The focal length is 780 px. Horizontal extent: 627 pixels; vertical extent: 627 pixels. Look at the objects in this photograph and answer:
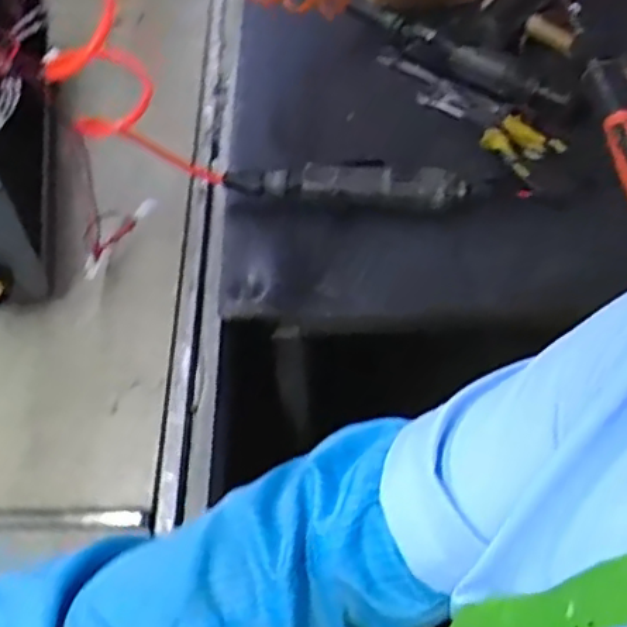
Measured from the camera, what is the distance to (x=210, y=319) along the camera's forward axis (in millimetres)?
709

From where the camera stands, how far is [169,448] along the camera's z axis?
0.640 meters

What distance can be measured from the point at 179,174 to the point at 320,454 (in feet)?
1.417

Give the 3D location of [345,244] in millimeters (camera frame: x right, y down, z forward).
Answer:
(29, -63, 719)

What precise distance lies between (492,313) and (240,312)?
229mm

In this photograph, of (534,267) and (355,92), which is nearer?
(534,267)

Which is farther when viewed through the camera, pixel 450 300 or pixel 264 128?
pixel 264 128

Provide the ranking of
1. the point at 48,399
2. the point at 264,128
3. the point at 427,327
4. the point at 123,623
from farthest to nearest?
the point at 264,128 > the point at 427,327 > the point at 48,399 > the point at 123,623

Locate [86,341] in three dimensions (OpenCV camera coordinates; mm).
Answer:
(-205, 25, 701)

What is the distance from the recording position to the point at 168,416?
25.79 inches

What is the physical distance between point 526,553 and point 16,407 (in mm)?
469

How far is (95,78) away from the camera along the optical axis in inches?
33.51

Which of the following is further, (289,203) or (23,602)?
(289,203)

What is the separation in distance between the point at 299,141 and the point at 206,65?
0.178 metres

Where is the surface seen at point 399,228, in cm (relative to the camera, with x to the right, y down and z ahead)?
(7.7, -7.6, 71.1)

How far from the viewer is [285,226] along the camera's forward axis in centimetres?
75.5

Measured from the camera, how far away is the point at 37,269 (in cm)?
66.4

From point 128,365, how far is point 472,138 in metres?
0.414

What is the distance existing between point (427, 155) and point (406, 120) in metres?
0.044

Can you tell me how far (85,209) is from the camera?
722 millimetres

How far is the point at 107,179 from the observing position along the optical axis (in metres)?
0.748

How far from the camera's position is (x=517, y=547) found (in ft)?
1.014

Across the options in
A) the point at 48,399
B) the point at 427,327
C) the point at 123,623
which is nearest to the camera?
the point at 123,623
